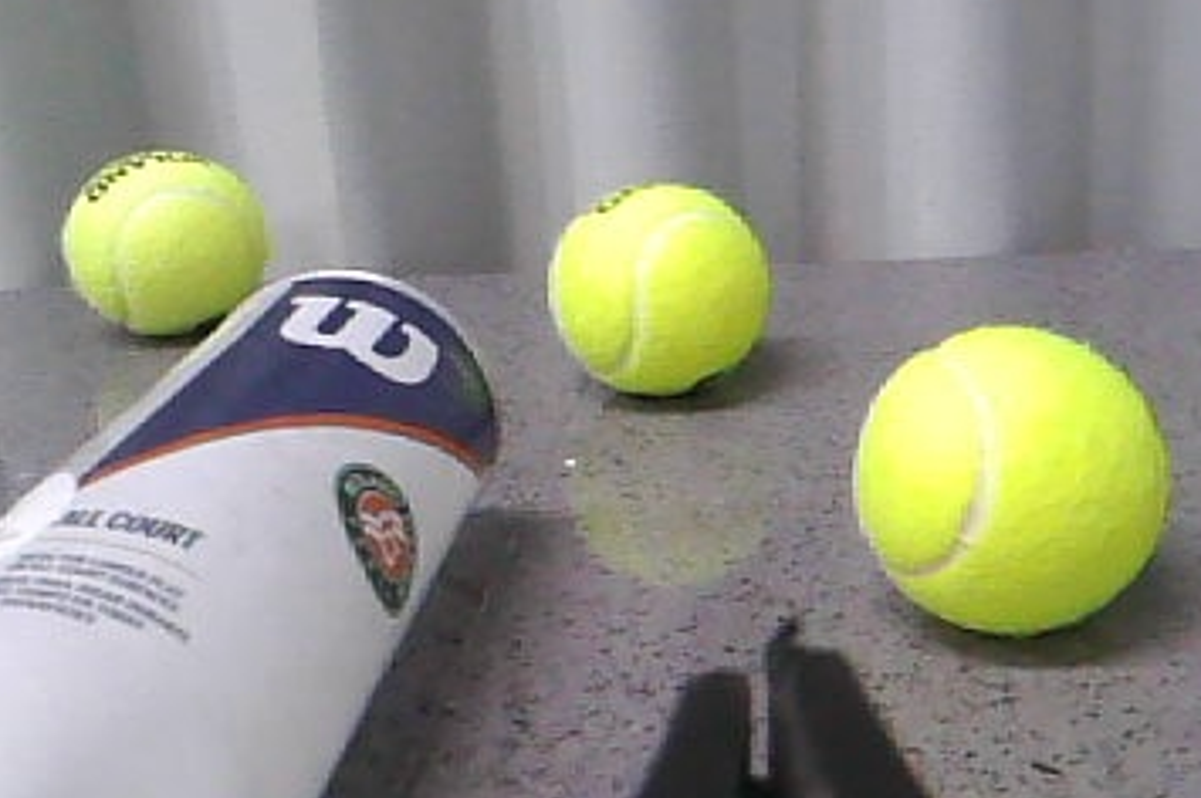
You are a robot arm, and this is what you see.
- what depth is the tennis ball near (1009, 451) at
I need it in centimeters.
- about 33.4 centimeters
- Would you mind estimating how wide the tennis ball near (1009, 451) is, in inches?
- about 2.6 inches
